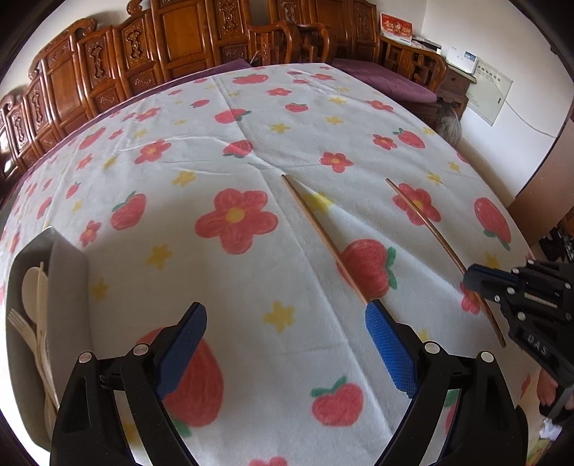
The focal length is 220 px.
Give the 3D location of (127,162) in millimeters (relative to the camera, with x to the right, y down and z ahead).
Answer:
(-222, -114, 234)

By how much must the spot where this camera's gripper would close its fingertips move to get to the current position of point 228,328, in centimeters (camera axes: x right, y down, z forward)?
(-3.9, 2.3, 0.8)

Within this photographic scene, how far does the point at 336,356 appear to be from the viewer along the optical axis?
13.0 cm

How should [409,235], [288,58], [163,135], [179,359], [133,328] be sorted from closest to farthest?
1. [179,359]
2. [133,328]
3. [409,235]
4. [163,135]
5. [288,58]

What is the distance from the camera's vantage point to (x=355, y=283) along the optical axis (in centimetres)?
15.4

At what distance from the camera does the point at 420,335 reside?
0.134 meters

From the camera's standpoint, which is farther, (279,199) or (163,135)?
(163,135)

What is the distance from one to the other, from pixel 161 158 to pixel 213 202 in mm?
121

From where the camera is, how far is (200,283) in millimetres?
154

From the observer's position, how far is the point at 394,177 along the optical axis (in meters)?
0.216

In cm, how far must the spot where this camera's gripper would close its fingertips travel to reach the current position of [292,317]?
2.0

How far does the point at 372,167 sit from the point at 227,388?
0.247 metres

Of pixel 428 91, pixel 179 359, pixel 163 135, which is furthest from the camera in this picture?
pixel 428 91

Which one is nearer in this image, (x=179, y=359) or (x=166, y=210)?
(x=179, y=359)

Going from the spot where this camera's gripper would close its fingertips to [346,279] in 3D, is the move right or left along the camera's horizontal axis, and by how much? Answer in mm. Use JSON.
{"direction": "right", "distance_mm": 44}

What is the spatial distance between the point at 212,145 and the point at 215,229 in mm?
128

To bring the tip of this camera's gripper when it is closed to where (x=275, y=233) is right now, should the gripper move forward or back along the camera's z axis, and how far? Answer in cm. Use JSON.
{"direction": "forward", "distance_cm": 4.6}

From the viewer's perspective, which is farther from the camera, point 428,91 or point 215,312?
point 428,91

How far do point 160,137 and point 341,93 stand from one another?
326 mm

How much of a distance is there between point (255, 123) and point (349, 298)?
9.75 inches

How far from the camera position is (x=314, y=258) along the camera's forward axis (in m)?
0.166

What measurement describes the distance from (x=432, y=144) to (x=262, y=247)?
1.011ft

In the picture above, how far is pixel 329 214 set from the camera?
187mm

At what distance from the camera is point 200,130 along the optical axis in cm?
26.0

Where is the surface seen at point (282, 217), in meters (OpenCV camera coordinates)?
(-0.004, -0.022, 0.184)

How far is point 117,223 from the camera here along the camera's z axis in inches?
7.13

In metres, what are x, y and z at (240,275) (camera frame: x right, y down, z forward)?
(-0.034, 0.023, 0.158)
